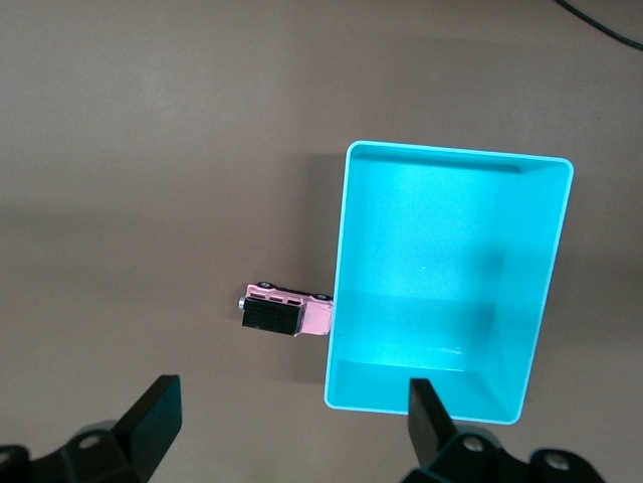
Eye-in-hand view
(1) If the gripper must move toward the pink jeep toy at pixel (275, 309), should it shift right or left in this view?
A) left
B) right
Solution: A)
(2) If the camera were rotated 180 degrees about its viewing axis, would the pink jeep toy at pixel (275, 309) appear to the left of the gripper?
A) yes
B) no
Solution: B)
